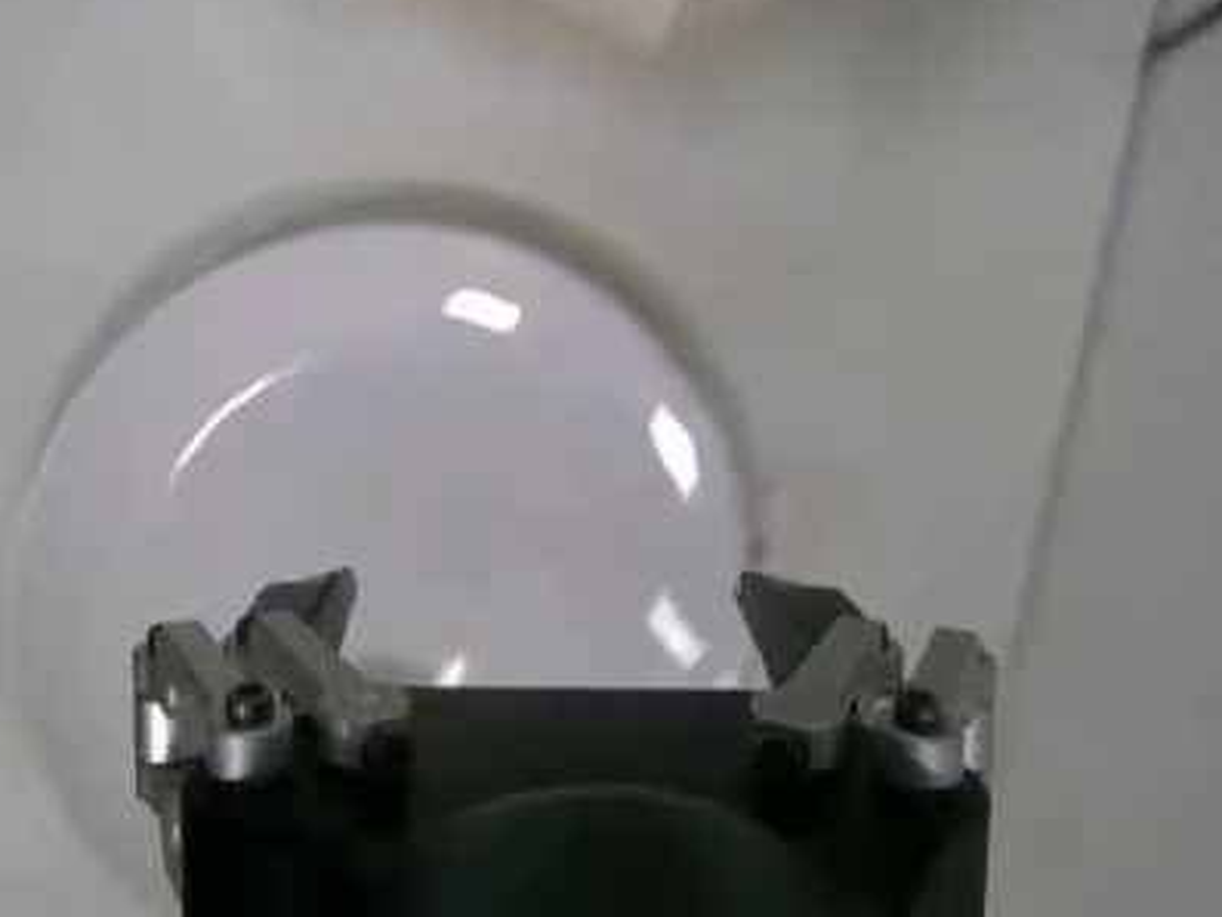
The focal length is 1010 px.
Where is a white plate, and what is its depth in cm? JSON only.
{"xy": [390, 406], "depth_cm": 43.8}
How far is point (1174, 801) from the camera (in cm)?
48.1
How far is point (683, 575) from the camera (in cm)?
45.4
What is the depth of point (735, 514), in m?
0.456
